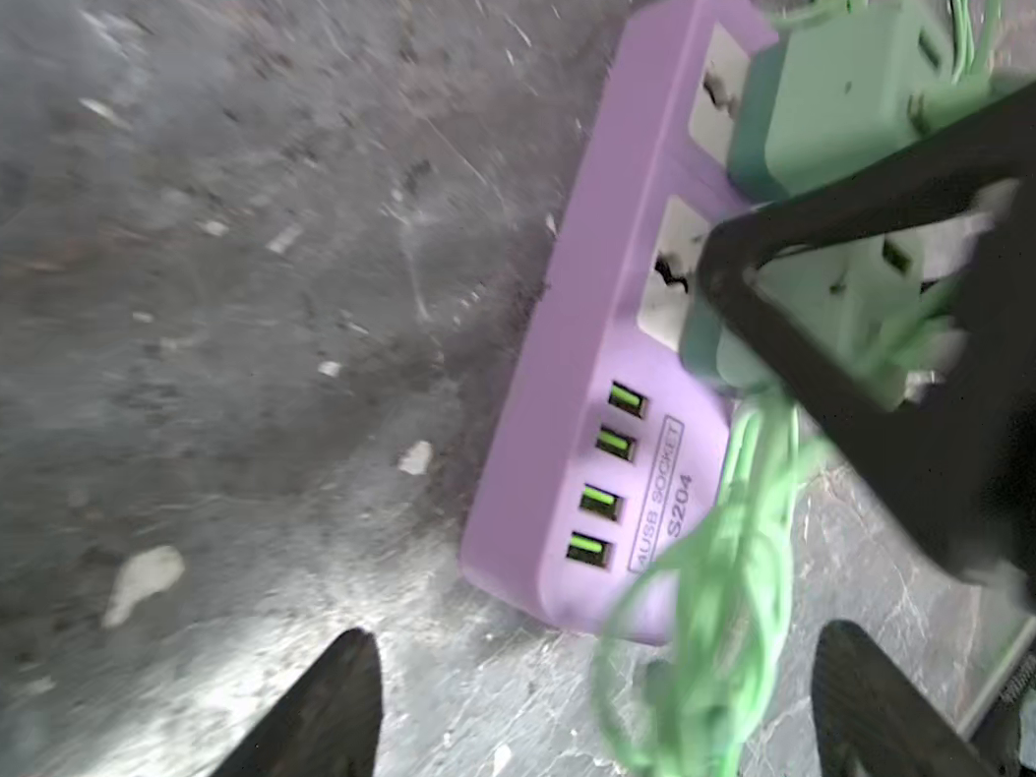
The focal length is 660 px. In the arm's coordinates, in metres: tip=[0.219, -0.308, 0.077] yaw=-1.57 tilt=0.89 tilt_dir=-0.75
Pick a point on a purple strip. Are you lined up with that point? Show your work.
Purple strip: pixel (545, 451)
Where the gripper would land if it went straight down: (398, 579)
Error right in the picture: about 0.024 m
Error up in the picture: about 0.025 m
Picture right, in the arm's axes = (cos(yaw), sin(yaw)) = (cos(-1.57), sin(-1.57)) = (0.001, -1.000)
Picture up, in the arm's axes = (-sin(yaw), cos(yaw)) = (1.000, 0.001)
Move = error right * picture right + error up * picture up = 0.024 * (0.001, -1.000) + 0.025 * (1.000, 0.001) = (0.025, -0.024) m
New position = tip + move = (0.219, -0.308) + (0.025, -0.024) = (0.244, -0.332) m
Length of the move = sqrt(0.025^2 + (-0.024)^2) = 0.035 m
Lined up (within 0.02 m)? 0.035 >= 0.02, so no
